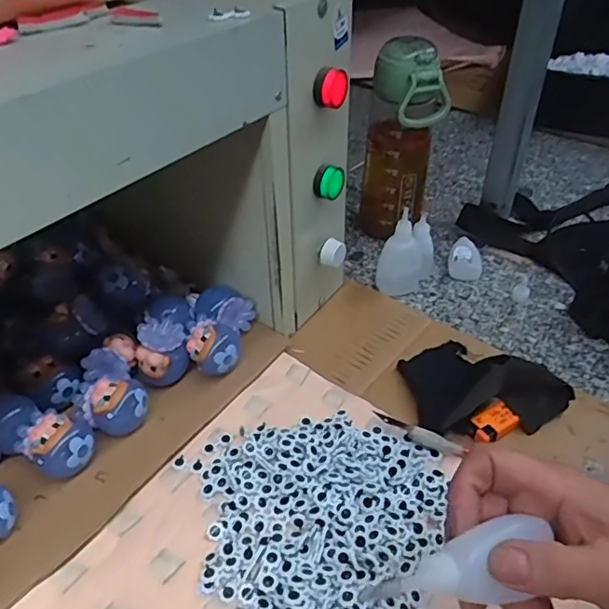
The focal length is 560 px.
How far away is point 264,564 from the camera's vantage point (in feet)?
1.153

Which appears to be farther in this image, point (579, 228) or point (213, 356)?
point (579, 228)

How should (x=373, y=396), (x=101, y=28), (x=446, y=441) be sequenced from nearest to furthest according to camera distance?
(x=101, y=28) < (x=446, y=441) < (x=373, y=396)

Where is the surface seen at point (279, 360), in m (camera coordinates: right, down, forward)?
(-0.022, 0.049, 0.492)

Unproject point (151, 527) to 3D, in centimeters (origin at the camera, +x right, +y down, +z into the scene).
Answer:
(-10.5, 15.2, 38.4)

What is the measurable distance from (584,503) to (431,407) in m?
0.215

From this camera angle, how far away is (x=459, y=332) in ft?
1.730

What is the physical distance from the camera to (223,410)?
0.454m

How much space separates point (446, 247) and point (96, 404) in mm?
409

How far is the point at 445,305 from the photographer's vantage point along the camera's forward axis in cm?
56.5

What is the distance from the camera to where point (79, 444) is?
0.382m

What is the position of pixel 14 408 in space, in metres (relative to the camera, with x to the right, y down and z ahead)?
(-0.212, 0.076, 0.411)

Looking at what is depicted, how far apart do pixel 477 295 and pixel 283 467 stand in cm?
28.8

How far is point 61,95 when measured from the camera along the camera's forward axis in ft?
0.855

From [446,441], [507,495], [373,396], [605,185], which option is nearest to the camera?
[507,495]

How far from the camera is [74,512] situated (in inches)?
15.07

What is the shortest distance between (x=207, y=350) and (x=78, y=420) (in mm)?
107

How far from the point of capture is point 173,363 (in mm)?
454

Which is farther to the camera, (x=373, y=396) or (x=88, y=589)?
(x=373, y=396)

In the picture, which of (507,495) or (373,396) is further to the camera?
(373,396)

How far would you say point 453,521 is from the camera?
0.257 m

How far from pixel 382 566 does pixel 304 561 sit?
4.8 centimetres

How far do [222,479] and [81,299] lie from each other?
18.1cm
